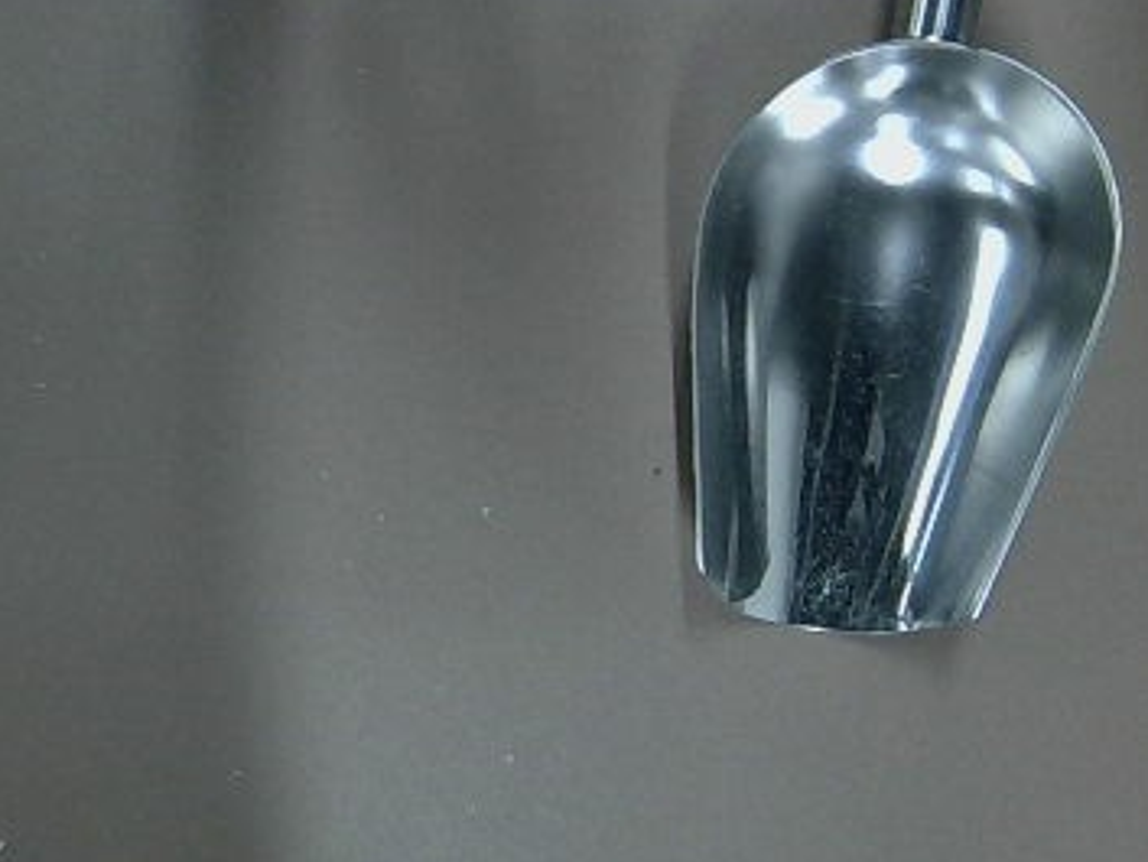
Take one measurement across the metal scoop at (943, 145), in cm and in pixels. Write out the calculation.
True span ≈ 7.8 cm
Opposite edges: (792, 88), (1117, 212)
Span in the image = sqrt((1117 - 792)^2 + (212 - 88)^2) = 348 px
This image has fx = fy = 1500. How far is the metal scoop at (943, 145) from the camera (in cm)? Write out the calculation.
Distance = focal length * true span / span in the image = 1500 * 7.8 / 348 = 33.6 cm
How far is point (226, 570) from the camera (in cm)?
38.9
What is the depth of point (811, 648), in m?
0.383
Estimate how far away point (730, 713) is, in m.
0.384
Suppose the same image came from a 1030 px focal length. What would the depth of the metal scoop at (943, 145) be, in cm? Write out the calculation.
Distance = focal length * true span / span in the image = 1030 * 7.8 / 348 = 23.1 cm
